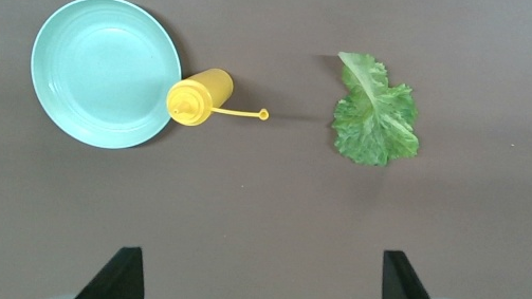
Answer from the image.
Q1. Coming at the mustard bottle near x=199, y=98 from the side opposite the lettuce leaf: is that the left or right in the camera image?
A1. left

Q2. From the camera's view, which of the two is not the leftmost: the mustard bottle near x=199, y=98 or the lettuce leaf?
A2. the lettuce leaf

